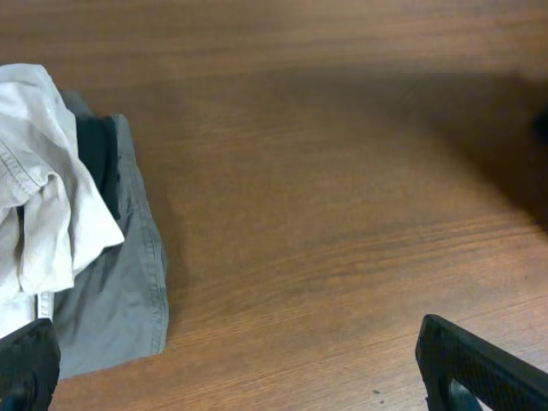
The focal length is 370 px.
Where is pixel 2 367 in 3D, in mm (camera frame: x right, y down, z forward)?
(-54, 32, 69)

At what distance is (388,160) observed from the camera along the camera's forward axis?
0.461 meters

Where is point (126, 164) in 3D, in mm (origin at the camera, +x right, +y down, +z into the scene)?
(-139, -38, 337)

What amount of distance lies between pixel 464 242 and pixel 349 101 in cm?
21.7

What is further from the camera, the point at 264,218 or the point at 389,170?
the point at 389,170

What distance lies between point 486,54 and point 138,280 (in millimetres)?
589

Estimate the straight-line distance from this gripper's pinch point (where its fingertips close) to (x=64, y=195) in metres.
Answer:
0.170

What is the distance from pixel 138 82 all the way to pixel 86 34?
0.091 m

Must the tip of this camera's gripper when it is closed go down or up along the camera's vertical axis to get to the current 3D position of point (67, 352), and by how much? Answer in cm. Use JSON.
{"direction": "down", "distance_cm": 7.4}

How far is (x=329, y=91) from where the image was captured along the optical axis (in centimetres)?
47.8

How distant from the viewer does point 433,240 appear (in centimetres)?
43.6

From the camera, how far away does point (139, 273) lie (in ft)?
0.978

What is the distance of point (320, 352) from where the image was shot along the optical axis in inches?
14.12

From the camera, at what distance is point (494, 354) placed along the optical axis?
75 mm

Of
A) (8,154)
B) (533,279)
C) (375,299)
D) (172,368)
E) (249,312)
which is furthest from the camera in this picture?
(533,279)

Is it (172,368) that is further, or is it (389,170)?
(389,170)

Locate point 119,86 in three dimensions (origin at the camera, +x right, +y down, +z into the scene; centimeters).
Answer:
(-17.6, -13.6, 40.8)

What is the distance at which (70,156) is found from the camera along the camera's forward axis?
233 mm

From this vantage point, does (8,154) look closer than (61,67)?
Yes

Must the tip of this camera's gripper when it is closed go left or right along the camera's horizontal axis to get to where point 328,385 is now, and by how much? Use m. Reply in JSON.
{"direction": "right", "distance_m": 0.059}

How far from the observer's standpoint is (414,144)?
48.1 cm

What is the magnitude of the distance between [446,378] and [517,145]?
1.764ft

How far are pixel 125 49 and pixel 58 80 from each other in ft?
0.280

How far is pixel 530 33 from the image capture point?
62.4 cm

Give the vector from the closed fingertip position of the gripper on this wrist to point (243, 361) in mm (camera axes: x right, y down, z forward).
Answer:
(-19, 109, 243)

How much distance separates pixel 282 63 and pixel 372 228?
0.776 feet

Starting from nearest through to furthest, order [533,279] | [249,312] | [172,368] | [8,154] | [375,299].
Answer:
[8,154]
[172,368]
[249,312]
[375,299]
[533,279]
